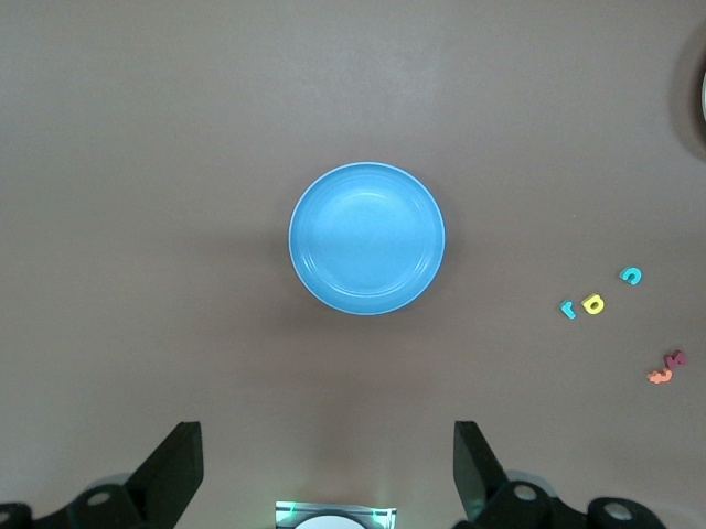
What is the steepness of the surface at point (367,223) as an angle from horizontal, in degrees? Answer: 0
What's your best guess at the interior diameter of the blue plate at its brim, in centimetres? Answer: 18.5
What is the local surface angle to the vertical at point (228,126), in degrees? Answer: 90
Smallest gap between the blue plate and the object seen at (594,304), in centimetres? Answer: 21.4
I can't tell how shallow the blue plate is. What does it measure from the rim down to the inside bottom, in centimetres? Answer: 1.8
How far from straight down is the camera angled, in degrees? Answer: 15
